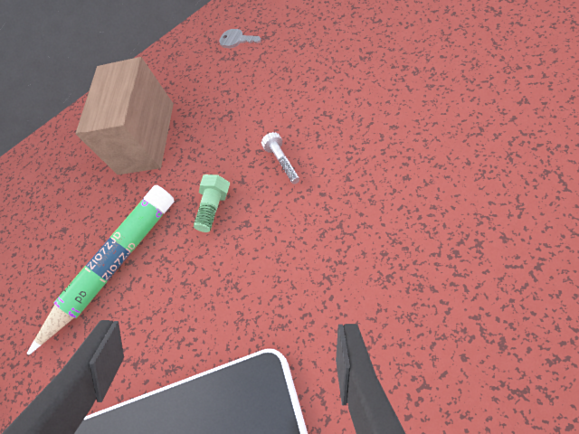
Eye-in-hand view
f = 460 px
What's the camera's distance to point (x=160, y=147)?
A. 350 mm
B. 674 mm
A
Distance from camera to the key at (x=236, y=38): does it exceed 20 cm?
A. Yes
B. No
A
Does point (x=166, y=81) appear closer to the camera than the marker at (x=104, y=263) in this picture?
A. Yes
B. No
B
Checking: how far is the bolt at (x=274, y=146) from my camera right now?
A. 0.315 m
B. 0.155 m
A
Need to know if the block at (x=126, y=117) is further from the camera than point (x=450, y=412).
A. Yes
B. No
A
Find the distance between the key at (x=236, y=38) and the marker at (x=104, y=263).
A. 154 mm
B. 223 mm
B
